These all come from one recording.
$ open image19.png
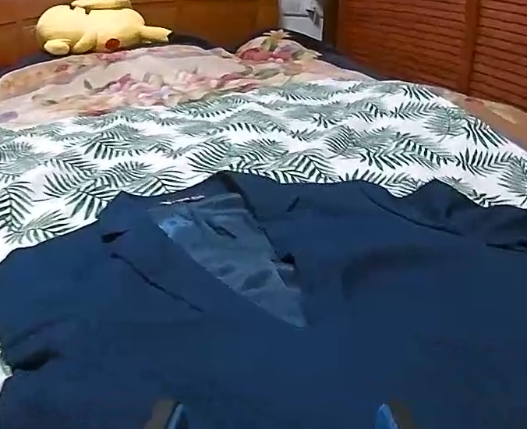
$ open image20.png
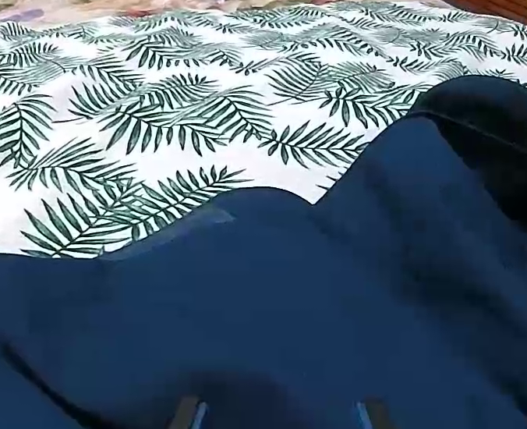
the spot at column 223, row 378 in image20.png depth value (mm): 140
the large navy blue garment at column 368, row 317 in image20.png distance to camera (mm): 174
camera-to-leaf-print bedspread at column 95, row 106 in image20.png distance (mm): 423
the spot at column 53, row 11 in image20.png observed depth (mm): 849
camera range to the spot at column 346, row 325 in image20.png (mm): 169
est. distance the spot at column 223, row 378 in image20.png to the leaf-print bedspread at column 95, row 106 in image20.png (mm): 353
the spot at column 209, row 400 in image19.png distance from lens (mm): 262
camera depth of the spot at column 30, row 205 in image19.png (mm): 539
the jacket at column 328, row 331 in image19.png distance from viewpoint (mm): 336
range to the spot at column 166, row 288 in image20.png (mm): 183
